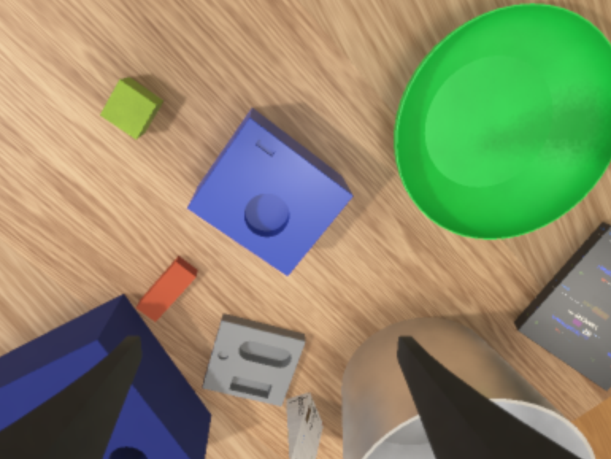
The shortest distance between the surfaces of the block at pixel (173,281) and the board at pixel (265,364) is 43 mm.
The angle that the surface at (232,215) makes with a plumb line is 90°.
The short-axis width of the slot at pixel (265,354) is 21 mm.
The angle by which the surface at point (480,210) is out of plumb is 52°.
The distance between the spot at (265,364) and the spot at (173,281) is 115 mm.
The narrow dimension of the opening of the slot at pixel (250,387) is 16 mm.
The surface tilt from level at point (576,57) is 43°.
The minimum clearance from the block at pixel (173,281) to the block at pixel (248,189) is 59 mm.
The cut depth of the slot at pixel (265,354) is 13 mm.
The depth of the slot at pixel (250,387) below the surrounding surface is 11 mm.
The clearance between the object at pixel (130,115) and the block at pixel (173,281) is 104 mm.
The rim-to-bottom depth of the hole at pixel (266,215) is 14 mm.
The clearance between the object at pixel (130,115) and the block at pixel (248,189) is 56 mm.
